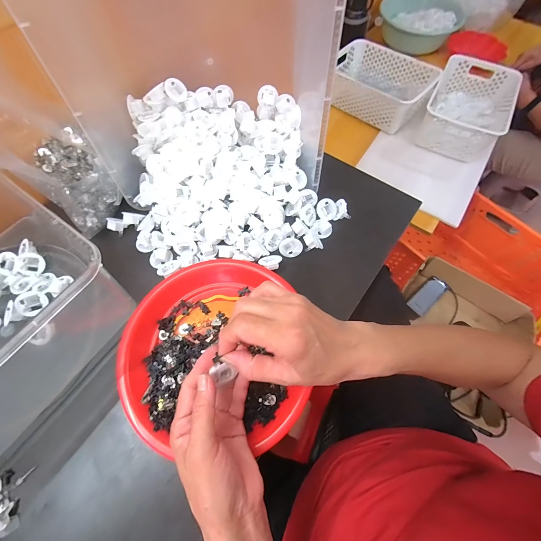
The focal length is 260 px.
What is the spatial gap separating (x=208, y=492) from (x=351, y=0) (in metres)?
1.218

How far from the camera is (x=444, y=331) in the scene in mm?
276

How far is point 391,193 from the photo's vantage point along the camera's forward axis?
1.443 ft

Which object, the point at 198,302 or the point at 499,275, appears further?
the point at 499,275

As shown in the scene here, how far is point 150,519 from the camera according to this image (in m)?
0.279

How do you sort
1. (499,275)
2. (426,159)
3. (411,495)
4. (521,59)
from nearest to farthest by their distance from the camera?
1. (411,495)
2. (426,159)
3. (521,59)
4. (499,275)

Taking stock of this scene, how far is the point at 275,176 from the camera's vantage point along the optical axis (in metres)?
0.416

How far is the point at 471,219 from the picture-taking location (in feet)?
3.649

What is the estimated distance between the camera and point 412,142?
0.829 metres

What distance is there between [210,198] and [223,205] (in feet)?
0.074

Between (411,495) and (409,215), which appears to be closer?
(411,495)

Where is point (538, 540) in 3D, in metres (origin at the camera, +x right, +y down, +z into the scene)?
(0.188, 0.190, 0.185)

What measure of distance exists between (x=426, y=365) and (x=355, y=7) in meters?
1.091

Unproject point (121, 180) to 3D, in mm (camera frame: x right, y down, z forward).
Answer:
(-224, -136, 397)

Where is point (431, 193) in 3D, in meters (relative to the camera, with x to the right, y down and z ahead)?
(0.473, -0.225, 0.774)

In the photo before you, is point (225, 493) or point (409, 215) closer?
point (225, 493)

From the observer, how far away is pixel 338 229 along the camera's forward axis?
42.4 cm

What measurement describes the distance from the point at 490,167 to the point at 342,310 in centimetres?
112.8

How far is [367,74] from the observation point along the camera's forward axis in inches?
35.41

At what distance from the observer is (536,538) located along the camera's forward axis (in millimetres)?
186

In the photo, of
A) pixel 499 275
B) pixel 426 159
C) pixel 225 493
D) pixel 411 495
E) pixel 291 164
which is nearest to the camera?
pixel 225 493

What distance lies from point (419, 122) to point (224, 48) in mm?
697

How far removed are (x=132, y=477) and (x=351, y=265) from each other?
0.389 metres
